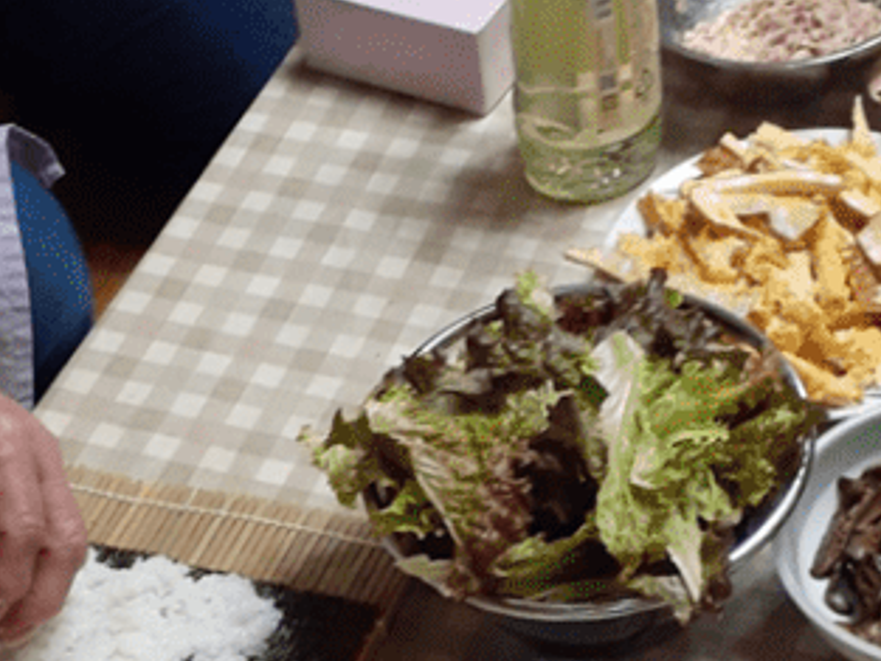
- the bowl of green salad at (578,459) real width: 19.9 centimeters
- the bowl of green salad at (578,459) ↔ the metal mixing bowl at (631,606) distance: 6.7 centimeters
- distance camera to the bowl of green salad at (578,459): 116.7 centimeters
